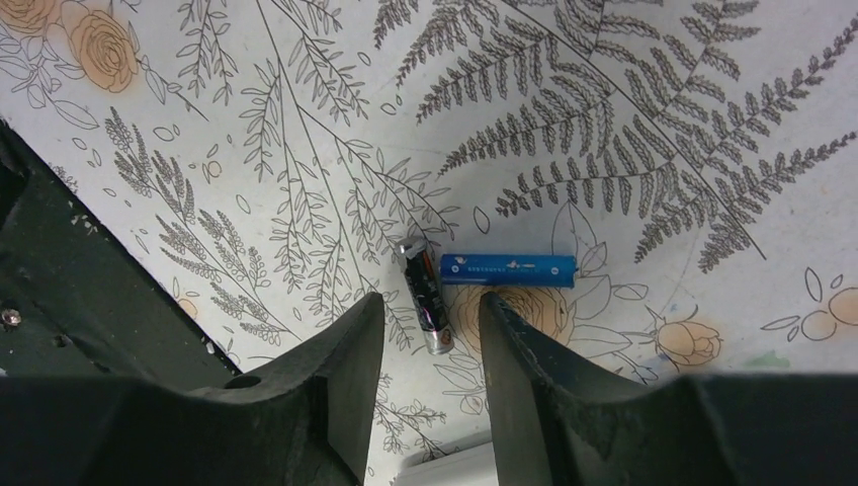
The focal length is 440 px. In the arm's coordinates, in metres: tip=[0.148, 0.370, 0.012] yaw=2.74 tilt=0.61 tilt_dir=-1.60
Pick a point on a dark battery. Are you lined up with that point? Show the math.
Dark battery: at (425, 289)
Spot straight below the gripper: (430, 301)
Error right in the picture ~ -0.001 m
Error up in the picture ~ 0.006 m
Picture right, in the arm's axes = (cos(yaw), sin(yaw)) = (cos(2.74), sin(2.74)) = (-0.920, 0.391)
Picture up, in the arm's axes = (-sin(yaw), cos(yaw)) = (-0.391, -0.920)
Move = error right * picture right + error up * picture up = -0.001 * (-0.920, 0.391) + 0.006 * (-0.391, -0.920) = (-0.001, -0.006) m
Target = tip + move = (0.148, 0.370) + (-0.001, -0.006) = (0.147, 0.364) m
Distance to move = sqrt((-0.001)**2 + (-0.006)**2) = 0.006 m
Lined up (within 0.02 m)? 0.006 < 0.02, so yes
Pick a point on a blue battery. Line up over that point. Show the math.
Blue battery: at (508, 269)
Spot straight below the gripper: (430, 301)
Error right in the picture ~ 0.025 m
Error up in the picture ~ 0.015 m
Picture right, in the arm's axes = (cos(yaw), sin(yaw)) = (cos(2.74), sin(2.74)) = (-0.920, 0.391)
Picture up, in the arm's axes = (-sin(yaw), cos(yaw)) = (-0.391, -0.920)
Move = error right * picture right + error up * picture up = 0.025 * (-0.920, 0.391) + 0.015 * (-0.391, -0.920) = (-0.029, -0.004) m
Target = tip + move = (0.148, 0.370) + (-0.029, -0.004) = (0.119, 0.366) m
Distance to move = sqrt((-0.029)**2 + (-0.004)**2) = 0.029 m
Already lined up (within 0.02 m)? 0.029 >= 0.02, so no
